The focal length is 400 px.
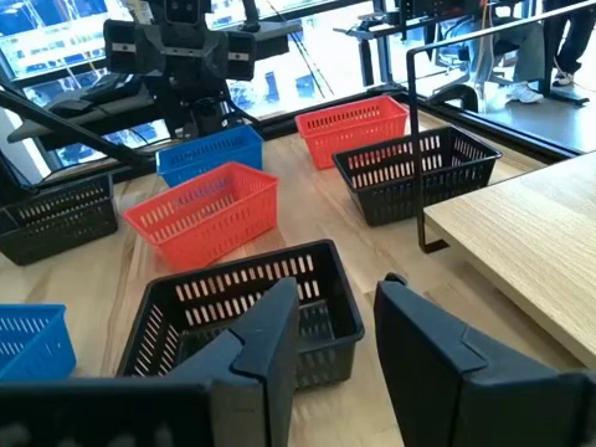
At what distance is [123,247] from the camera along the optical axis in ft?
1.651

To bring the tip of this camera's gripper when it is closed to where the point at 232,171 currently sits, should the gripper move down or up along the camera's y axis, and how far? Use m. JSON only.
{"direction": "up", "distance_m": 0.086}

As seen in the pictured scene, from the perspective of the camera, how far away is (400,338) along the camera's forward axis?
0.275 feet

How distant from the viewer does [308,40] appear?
3295 millimetres

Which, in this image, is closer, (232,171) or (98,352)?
(98,352)

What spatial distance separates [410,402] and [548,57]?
358.8 centimetres

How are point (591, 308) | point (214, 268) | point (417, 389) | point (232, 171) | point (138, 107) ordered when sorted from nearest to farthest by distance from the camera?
point (417, 389) → point (591, 308) → point (214, 268) → point (232, 171) → point (138, 107)

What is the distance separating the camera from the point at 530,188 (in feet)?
1.137

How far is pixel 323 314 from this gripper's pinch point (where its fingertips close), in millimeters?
228

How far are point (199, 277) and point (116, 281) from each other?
16.4cm

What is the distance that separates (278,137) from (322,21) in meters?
2.929

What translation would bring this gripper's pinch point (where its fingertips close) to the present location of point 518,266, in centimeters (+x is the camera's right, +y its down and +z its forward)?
(13.8, 1.0, 16.1)

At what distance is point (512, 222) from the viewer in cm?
31.1

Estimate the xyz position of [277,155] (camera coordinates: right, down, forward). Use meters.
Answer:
(-0.034, -0.111, 0.663)

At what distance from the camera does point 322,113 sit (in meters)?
0.636

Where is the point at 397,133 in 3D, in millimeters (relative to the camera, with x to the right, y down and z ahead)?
(147, -132, 591)

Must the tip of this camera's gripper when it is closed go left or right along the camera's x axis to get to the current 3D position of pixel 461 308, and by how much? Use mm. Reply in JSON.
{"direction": "right", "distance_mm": 115}

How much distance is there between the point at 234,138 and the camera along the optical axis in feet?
2.152

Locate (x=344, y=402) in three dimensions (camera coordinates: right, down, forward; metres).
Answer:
(0.031, 0.118, 0.263)

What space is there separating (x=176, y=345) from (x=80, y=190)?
39.0 centimetres

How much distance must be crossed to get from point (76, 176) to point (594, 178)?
78.5cm

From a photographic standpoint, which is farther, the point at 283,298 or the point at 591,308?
the point at 591,308

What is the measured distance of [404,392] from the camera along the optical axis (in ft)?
0.270

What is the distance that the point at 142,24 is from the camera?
0.498m

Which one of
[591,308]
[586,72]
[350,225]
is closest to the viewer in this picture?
[591,308]

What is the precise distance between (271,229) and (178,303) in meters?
0.160
